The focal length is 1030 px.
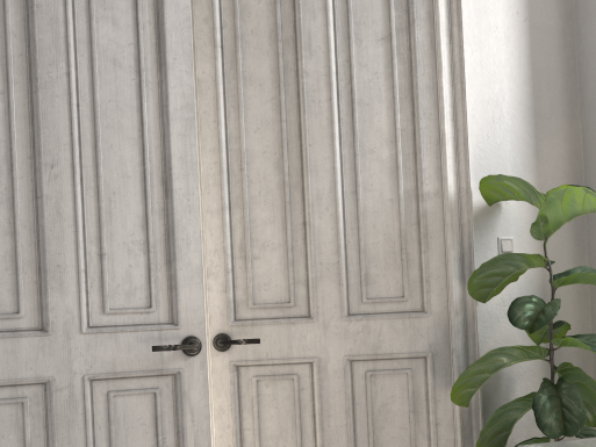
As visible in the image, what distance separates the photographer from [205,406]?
3982 millimetres

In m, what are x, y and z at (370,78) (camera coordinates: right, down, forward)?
(0.31, -0.62, 4.52)

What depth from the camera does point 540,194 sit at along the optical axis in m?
4.17

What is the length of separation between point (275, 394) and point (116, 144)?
127cm

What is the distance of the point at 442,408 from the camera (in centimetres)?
435

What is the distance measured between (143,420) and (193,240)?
72cm

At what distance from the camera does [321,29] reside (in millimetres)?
4525

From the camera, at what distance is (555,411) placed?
12.8ft

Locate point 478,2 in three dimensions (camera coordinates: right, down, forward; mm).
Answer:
(788, -960, 4581)

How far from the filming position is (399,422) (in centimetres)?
438

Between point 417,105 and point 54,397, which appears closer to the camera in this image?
point 54,397

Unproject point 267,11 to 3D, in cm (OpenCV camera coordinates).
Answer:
(-13, -92, 456)

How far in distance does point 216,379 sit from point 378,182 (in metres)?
1.10

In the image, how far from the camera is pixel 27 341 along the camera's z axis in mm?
3774

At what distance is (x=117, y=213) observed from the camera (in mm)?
3964

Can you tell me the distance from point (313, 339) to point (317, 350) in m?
0.05

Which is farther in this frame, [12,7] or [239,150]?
[239,150]

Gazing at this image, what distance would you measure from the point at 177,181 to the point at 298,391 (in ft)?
3.49

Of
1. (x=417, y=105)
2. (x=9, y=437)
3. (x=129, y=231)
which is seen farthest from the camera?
(x=417, y=105)

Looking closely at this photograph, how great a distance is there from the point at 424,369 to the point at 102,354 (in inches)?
54.6

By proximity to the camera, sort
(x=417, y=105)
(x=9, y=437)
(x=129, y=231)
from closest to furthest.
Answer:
(x=9, y=437) < (x=129, y=231) < (x=417, y=105)

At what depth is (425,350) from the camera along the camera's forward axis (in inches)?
172
